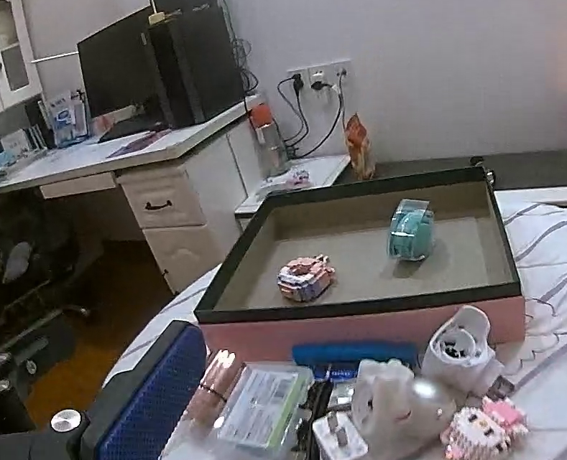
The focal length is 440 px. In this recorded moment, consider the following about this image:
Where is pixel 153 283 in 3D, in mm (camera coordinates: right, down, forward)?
(-656, 264, 2142)

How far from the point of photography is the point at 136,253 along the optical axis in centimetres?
252.1

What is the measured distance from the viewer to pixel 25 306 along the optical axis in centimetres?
187.7

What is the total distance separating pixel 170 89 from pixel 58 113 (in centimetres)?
120.6

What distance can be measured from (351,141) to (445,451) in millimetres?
1217

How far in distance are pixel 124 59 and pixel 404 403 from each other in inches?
68.65

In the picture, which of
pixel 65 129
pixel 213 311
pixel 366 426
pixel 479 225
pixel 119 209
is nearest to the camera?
pixel 366 426

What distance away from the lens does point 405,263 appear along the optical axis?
451mm

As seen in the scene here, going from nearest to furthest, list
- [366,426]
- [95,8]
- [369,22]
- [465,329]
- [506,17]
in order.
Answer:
[366,426]
[465,329]
[506,17]
[369,22]
[95,8]

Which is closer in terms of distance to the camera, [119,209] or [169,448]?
[169,448]

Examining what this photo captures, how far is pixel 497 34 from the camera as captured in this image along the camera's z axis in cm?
116.5

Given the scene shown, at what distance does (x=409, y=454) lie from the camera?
262 mm

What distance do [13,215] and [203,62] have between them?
1.25m

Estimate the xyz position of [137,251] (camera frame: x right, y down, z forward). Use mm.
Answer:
(-866, 132, 2519)

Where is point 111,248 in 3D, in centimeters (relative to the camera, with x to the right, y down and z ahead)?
(-109.0, 12.6, 263.6)

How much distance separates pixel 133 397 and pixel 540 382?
29.2 cm

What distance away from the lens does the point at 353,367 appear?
339mm

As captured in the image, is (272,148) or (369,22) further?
(272,148)

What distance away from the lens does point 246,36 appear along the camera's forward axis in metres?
1.55

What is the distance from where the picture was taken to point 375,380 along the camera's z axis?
0.26m

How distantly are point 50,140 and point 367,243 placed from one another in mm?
2387

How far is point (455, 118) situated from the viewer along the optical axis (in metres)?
1.37

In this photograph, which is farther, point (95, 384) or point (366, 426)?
point (95, 384)
